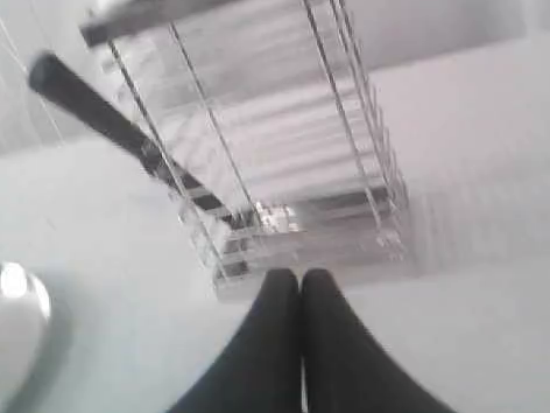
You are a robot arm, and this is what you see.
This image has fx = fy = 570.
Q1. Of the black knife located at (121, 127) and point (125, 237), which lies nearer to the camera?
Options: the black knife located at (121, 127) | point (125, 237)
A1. the black knife located at (121, 127)

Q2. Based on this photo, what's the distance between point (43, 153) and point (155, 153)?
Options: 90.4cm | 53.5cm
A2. 53.5cm

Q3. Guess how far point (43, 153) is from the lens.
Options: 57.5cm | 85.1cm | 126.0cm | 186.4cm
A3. 85.1cm

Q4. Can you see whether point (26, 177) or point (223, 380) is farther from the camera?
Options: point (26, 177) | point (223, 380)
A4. point (26, 177)

